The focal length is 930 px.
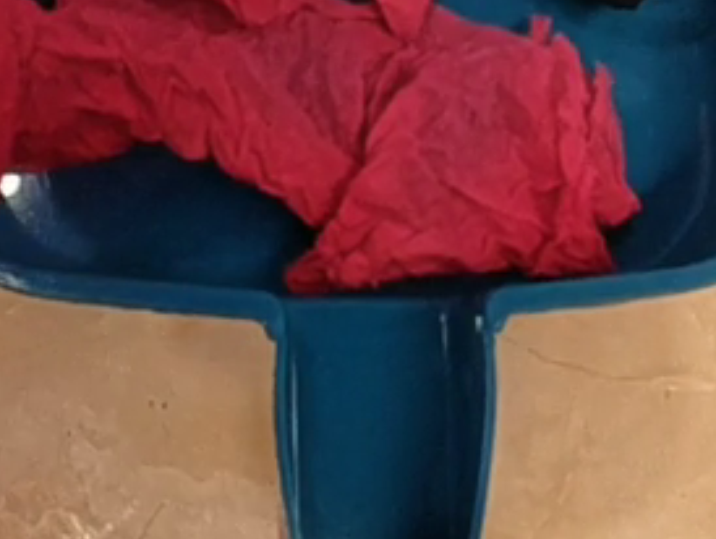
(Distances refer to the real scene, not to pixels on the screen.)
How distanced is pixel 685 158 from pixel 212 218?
6.2cm

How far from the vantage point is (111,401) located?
24.0cm

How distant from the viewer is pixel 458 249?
3.93 inches

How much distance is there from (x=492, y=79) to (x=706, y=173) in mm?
34

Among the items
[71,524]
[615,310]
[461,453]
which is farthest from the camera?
[615,310]

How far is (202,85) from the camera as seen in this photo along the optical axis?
97mm

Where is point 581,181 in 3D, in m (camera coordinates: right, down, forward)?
(0.026, -0.010, 0.104)

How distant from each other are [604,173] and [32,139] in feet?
0.215

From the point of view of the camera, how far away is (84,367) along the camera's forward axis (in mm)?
243

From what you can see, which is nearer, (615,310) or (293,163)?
(293,163)

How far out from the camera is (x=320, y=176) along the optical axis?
0.099 metres

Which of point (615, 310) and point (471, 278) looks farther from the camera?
point (615, 310)

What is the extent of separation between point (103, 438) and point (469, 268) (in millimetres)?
163

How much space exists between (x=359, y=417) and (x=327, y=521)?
1.0 cm

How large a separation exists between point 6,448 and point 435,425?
0.179 metres

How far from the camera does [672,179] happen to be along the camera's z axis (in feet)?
0.383

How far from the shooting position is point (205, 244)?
106mm

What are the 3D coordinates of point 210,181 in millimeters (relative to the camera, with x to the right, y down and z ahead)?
(-17, -10, 108)

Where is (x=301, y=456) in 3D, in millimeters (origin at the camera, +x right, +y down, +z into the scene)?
(-5, 18, 86)

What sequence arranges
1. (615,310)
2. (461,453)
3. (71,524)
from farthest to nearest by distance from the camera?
1. (615,310)
2. (71,524)
3. (461,453)

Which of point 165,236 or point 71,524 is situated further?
point 71,524

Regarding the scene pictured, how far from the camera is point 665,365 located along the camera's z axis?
0.255 metres

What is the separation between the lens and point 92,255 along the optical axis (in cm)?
10.3
